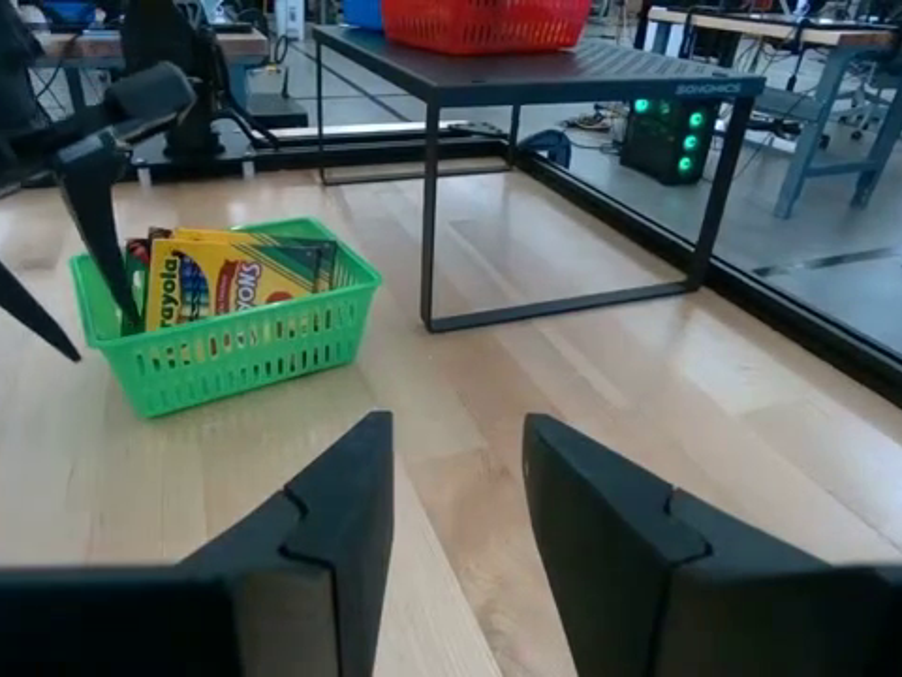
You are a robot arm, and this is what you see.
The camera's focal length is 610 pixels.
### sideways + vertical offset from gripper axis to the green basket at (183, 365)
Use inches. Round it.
Left by 5 inches, then down by 3 inches

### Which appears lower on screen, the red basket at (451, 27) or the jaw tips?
The jaw tips

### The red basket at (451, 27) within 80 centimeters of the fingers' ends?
Yes

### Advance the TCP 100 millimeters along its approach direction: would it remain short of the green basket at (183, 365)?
Yes

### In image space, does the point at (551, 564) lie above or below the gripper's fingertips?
Below

